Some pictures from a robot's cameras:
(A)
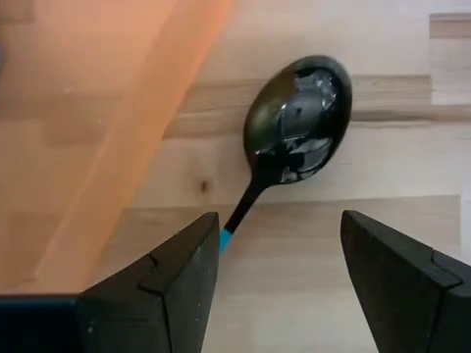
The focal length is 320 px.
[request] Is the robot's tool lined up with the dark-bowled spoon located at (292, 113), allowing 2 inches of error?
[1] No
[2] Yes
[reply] [2] Yes
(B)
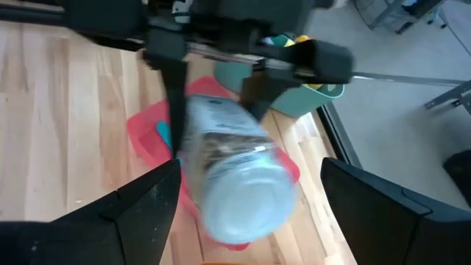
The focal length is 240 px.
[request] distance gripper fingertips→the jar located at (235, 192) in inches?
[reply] 0.5 inches.
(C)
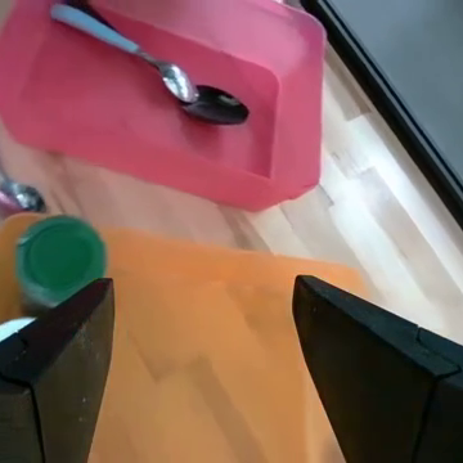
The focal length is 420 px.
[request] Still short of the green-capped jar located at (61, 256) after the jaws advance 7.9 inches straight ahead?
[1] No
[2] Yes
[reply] [1] No
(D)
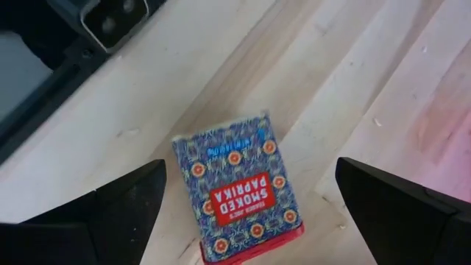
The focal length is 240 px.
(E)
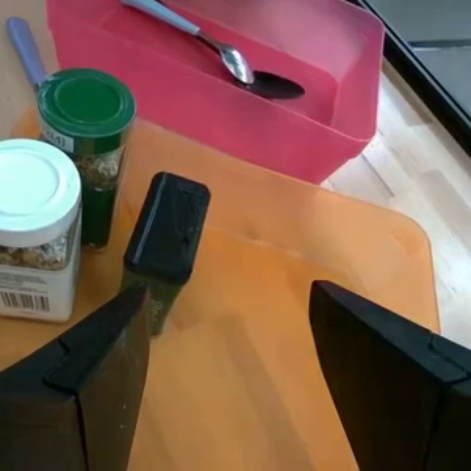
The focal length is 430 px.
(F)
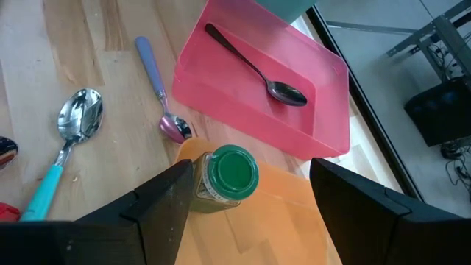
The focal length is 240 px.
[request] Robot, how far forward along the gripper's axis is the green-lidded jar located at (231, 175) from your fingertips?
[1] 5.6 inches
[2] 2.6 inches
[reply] [2] 2.6 inches
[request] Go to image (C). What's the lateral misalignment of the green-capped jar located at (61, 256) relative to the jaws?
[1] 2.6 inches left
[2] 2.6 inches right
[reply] [1] 2.6 inches left
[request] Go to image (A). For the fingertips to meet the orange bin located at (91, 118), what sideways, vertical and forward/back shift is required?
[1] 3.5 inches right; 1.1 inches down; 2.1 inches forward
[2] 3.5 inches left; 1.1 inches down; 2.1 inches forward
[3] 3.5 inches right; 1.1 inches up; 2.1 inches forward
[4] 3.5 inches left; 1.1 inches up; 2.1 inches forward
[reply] [4] 3.5 inches left; 1.1 inches up; 2.1 inches forward
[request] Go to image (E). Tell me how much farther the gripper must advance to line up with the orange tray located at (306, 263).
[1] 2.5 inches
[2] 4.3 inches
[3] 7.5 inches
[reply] [3] 7.5 inches
